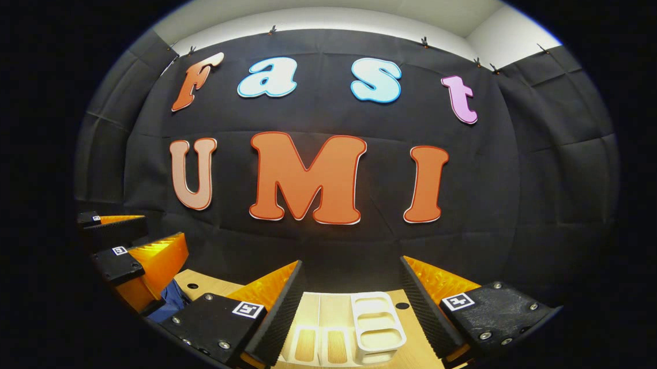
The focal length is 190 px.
Prompt: Say the depth of point (295, 229).
Response: The depth is 59.4 centimetres.

Prompt: Say the depth of point (236, 114).
Response: The depth is 55.0 centimetres.

Prompt: Say the depth of point (361, 308).
Response: The depth is 37.1 centimetres.

Prompt: Say the depth of point (245, 270).
Response: The depth is 61.8 centimetres.

Prompt: Say the depth of point (337, 167).
Response: The depth is 56.1 centimetres.

Prompt: Say the depth of point (367, 294).
Response: The depth is 41.6 centimetres.

Prompt: What is the distance between the camera and point (329, 141)?
Response: Maybe 55.4 centimetres.

Prompt: distance from point (367, 294) to point (236, 114)?
Response: Estimated: 76.3 centimetres.

